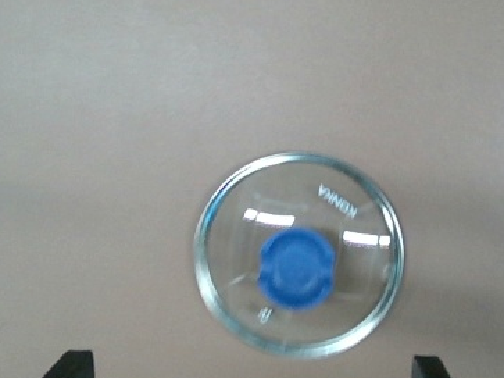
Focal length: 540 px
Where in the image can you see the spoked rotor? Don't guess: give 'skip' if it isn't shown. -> skip
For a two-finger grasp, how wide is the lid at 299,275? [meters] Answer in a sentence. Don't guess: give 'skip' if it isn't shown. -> The breadth of the lid at 299,275 is about 0.176 m.
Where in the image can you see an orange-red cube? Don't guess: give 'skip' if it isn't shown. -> skip
